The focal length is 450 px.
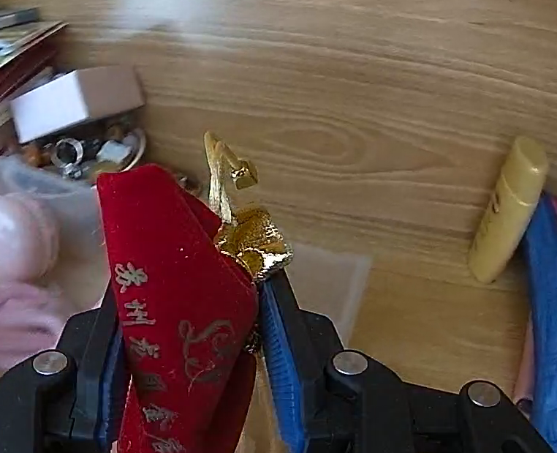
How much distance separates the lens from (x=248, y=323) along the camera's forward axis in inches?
4.11

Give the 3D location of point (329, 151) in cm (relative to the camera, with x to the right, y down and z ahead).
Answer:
(3.8, -5.4, 32.8)

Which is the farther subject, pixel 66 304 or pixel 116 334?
pixel 66 304

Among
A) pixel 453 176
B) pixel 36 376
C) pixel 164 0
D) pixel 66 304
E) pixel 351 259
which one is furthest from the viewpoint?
pixel 453 176

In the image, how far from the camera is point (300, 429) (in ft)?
0.238

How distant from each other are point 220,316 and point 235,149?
26.2 cm

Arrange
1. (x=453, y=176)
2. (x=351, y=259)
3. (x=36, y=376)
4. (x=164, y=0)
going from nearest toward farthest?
(x=36, y=376)
(x=351, y=259)
(x=164, y=0)
(x=453, y=176)

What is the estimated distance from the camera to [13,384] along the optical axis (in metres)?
0.066

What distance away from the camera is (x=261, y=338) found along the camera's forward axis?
10.8 centimetres

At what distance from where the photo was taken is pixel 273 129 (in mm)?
328

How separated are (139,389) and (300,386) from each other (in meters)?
0.035

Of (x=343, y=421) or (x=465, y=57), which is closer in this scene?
(x=343, y=421)

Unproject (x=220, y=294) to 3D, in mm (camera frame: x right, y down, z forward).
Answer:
(-12, 15, 98)

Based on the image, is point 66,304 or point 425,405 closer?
point 425,405

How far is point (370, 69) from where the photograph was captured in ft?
0.926

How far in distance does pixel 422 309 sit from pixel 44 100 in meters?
0.296

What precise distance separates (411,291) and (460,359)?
62 mm

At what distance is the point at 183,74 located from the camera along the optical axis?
315mm

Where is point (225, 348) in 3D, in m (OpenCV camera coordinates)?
(-0.011, 0.028, 0.099)

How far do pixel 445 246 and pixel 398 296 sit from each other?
2.67 inches

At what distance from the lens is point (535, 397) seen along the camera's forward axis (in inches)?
7.93

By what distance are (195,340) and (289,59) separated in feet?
0.791

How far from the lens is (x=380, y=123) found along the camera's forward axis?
1.003 ft
